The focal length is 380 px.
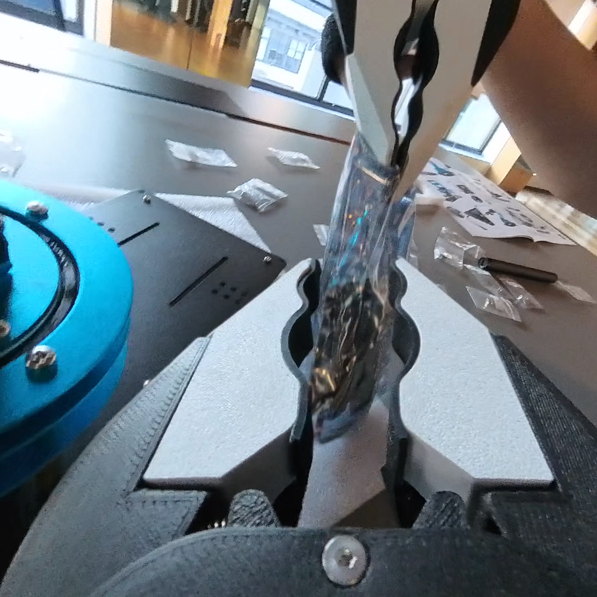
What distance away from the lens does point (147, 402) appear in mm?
84

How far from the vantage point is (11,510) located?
0.145m

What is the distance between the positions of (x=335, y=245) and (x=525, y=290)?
42.1cm

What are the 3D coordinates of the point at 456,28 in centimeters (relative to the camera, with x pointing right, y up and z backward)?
(7.2, 12.3, -16.1)

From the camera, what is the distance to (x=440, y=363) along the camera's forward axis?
0.269ft

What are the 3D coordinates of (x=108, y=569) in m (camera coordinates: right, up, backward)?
(-0.025, -0.038, -0.058)

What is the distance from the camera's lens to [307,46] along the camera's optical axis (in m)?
3.750

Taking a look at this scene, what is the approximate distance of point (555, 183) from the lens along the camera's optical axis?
31.1cm

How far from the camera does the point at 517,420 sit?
0.067 metres

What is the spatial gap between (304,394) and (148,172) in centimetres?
34.0

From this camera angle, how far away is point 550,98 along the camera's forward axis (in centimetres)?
25.8

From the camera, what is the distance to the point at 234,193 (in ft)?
1.273

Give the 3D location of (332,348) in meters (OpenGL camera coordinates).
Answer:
(0.017, -0.023, -0.175)

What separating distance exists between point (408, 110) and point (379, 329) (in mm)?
105

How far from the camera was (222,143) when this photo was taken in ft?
1.569

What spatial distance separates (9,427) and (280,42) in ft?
14.051

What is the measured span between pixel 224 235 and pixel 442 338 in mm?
246
